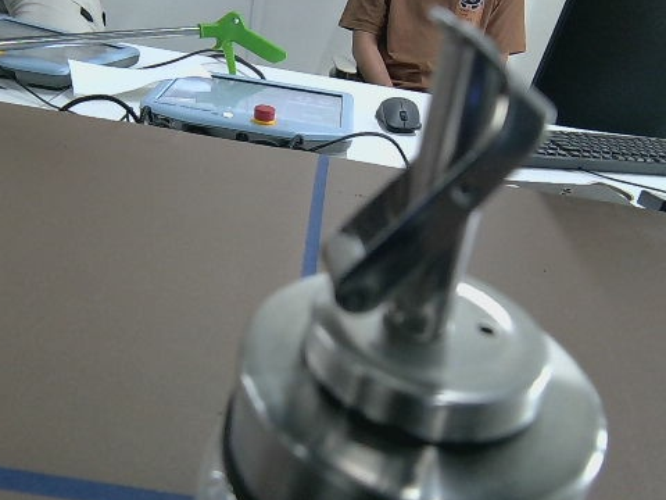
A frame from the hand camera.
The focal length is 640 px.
**Question:** From the camera, how far is the surface at (7, 249)? A rough figure will do.
**Answer:** 15 inches

**Question:** How far does the surface at (79, 182) sit from the surface at (514, 377)? A rough figure will do.
**Answer:** 18 inches

**Question:** What's the distance between the surface at (7, 249) and the surface at (233, 165)? A rough figure will do.
**Answer:** 8 inches

**Question:** Say the depth of the surface at (79, 182). A rough figure will do.
**Answer:** 19 inches

**Question:** Who's closer to the camera, the surface at (568, 172) or the surface at (233, 165)?
**Answer:** the surface at (233, 165)

**Question:** Straight-line distance, the surface at (290, 392) to the surface at (568, 172)? A rough figure will do.
**Answer:** 39 inches

